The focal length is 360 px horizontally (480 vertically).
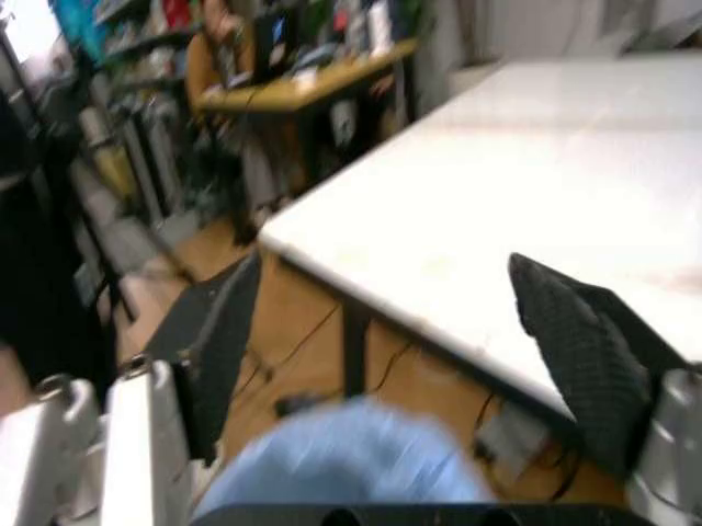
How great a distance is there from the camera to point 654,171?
16.62 inches

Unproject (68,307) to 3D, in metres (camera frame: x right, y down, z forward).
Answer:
(-0.589, 0.072, 0.744)

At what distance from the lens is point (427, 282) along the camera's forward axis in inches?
14.45

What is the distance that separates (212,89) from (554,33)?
211.5 cm

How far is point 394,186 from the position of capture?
0.548 meters

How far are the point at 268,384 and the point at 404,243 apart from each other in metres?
1.189

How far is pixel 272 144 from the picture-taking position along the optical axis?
215.9 centimetres

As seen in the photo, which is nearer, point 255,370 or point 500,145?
point 500,145

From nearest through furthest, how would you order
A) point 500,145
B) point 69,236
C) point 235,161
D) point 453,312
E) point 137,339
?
point 453,312
point 500,145
point 69,236
point 137,339
point 235,161

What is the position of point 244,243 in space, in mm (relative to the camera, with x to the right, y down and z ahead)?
(-676, -94, 2337)

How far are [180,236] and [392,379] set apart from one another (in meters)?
1.953

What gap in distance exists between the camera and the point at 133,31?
9.136 ft

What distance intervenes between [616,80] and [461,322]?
25.10 inches

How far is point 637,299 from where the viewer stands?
28.9 cm

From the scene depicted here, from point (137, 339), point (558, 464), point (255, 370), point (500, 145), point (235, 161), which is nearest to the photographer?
point (500, 145)

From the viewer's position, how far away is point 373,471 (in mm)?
197

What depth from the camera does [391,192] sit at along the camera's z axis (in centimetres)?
53.8

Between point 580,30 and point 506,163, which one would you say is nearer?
point 506,163

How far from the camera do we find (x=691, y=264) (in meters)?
0.304

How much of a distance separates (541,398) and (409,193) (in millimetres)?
306

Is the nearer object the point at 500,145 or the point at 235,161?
the point at 500,145

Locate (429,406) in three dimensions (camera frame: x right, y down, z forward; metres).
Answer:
(0.292, 0.378, 1.241)

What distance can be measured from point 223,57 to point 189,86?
23.3 centimetres
